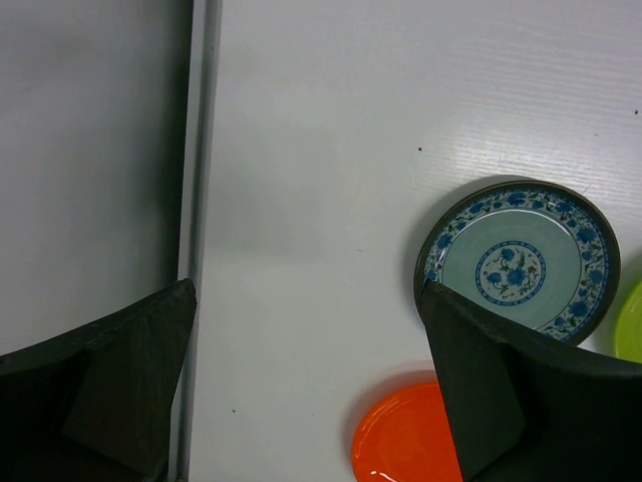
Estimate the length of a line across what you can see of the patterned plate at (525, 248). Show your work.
Actual size ≈ 14.3 cm
Opposite edges: (435, 227), (618, 280)
Apparent size = √((618 - 435)² + (280 - 227)²) = 191 px
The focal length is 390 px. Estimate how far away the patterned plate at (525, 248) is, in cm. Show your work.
Depth = focal length · actual size / apparent size = 390 · 14.3 / 191 = 29.2 cm
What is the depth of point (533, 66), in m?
0.271
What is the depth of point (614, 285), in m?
0.291
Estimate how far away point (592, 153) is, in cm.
28.2
